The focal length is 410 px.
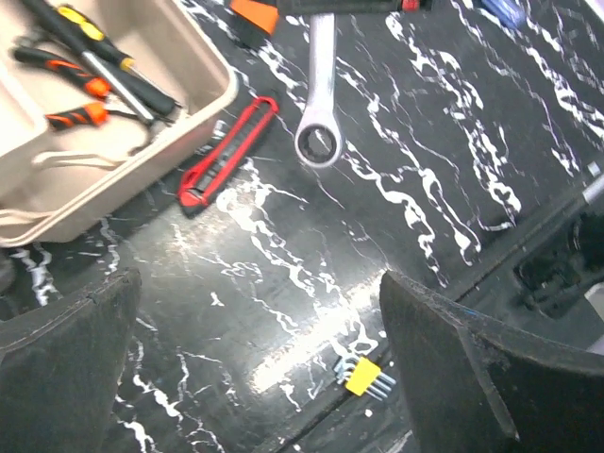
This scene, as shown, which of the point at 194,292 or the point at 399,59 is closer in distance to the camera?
the point at 194,292

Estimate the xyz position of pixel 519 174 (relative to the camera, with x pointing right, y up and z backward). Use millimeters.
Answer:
(247, 60, -488)

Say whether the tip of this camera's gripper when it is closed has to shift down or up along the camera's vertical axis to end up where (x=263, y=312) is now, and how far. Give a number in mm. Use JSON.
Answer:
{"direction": "down", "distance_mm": 65}

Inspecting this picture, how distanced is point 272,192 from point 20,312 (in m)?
0.262

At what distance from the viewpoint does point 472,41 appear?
508 mm

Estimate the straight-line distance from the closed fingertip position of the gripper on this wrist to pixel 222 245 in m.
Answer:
0.257

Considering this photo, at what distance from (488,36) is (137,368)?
0.543 meters

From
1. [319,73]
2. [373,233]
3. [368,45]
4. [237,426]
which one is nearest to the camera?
[319,73]

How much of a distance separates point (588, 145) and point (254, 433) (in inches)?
19.77

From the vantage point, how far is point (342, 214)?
0.431 metres

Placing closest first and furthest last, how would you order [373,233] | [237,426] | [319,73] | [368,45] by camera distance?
[319,73], [237,426], [373,233], [368,45]

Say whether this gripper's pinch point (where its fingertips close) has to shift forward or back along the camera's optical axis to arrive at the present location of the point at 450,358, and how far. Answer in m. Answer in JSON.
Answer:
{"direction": "back", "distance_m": 0.051}

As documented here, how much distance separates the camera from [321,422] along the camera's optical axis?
0.390m

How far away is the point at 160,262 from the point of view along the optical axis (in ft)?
1.252

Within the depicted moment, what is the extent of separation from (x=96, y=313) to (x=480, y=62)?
527 mm

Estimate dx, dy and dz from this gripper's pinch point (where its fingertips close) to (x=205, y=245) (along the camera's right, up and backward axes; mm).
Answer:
(-79, 0, -246)

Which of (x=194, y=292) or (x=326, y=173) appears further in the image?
(x=326, y=173)

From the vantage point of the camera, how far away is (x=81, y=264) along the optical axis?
1.196 feet

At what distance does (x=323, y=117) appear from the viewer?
0.929 feet

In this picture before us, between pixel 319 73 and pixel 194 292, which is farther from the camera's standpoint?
pixel 194 292

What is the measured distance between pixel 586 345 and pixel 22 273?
58.2 cm

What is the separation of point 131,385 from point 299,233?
21.4cm

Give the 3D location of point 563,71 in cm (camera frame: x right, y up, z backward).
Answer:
(32.0, 19.1, -52.9)

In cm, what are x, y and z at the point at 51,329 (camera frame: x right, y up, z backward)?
(-5.5, -2.3, -8.5)

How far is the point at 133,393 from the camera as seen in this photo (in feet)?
1.167

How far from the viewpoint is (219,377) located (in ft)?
1.231

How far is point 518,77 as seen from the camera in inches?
20.17
